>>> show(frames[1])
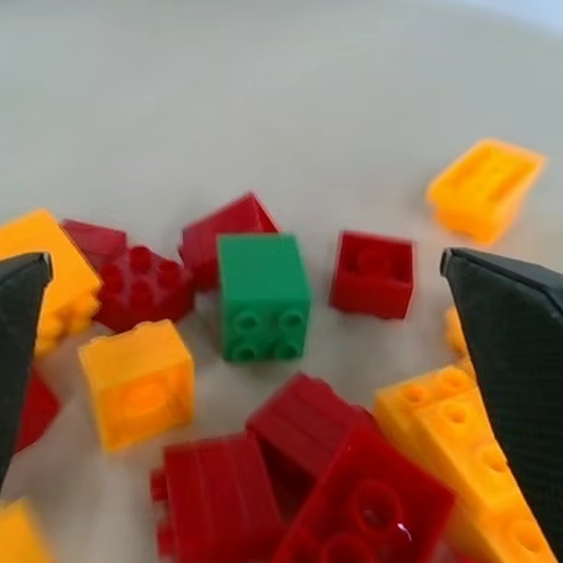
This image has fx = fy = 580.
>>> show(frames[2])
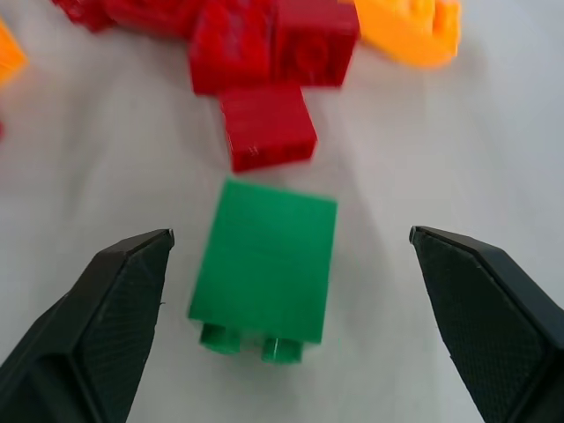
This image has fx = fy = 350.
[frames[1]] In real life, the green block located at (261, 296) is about 4.8 centimeters long.
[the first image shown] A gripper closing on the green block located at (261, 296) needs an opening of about 3.2 centimeters.
